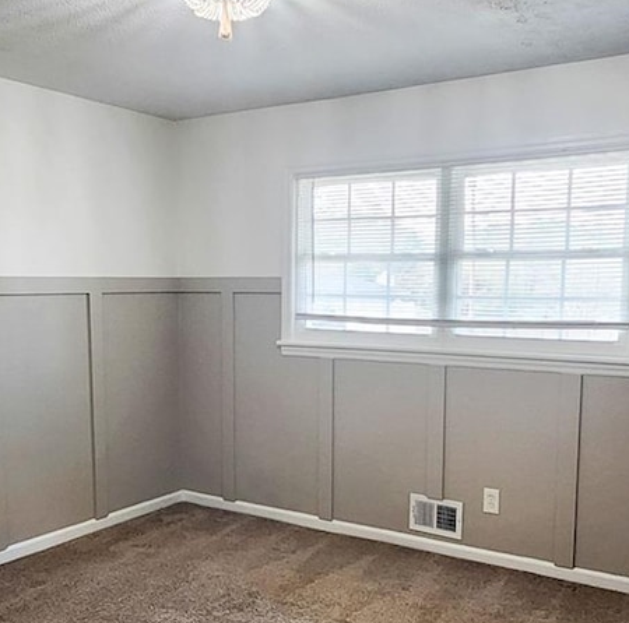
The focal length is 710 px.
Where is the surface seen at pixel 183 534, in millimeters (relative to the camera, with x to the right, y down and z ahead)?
(-724, 1235, 3885)

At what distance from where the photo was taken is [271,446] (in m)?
4.15

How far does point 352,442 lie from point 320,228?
119 centimetres

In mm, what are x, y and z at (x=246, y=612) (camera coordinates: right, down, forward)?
(-287, 1275, 2966)

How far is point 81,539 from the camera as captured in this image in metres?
3.76

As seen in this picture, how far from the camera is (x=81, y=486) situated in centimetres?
384

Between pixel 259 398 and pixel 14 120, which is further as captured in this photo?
pixel 259 398

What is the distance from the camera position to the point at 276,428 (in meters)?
4.13

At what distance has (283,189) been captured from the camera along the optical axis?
4.04 m

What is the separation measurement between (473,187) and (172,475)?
2510mm

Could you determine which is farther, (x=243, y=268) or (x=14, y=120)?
(x=243, y=268)

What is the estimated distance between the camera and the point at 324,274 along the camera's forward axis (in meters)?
3.99

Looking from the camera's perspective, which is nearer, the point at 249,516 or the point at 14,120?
the point at 14,120

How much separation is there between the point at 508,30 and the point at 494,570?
7.93ft

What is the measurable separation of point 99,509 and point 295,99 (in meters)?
2.50

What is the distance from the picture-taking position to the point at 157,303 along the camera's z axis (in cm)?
429

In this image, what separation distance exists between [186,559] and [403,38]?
2.61 metres

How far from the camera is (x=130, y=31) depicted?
8.97 ft

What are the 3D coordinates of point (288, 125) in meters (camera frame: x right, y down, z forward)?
(-0.15, -1.04, 4.01)

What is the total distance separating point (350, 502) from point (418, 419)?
64 cm

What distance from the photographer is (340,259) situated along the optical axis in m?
3.92
